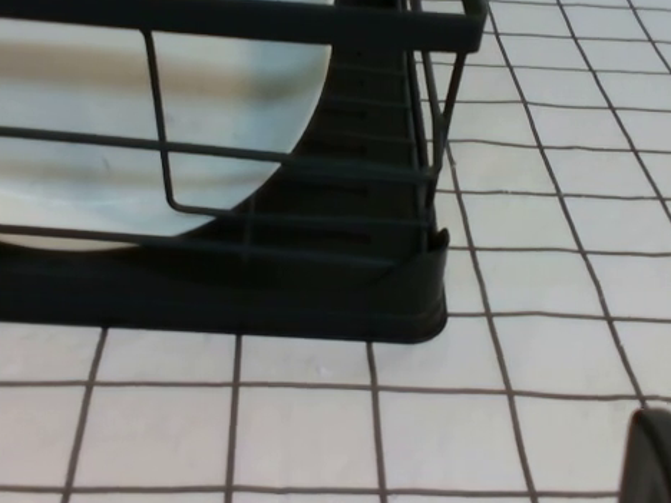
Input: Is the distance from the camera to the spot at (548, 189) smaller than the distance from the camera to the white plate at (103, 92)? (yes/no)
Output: no
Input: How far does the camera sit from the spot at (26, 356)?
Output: Close to 32.2 cm.
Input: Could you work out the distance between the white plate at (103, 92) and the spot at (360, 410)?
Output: About 14.8 cm.
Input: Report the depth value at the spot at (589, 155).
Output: 47.1 cm, roughly.
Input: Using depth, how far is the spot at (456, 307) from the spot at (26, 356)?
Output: The distance is about 17.3 cm.
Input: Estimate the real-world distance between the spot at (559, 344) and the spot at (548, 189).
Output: Around 10.9 cm, point to point.
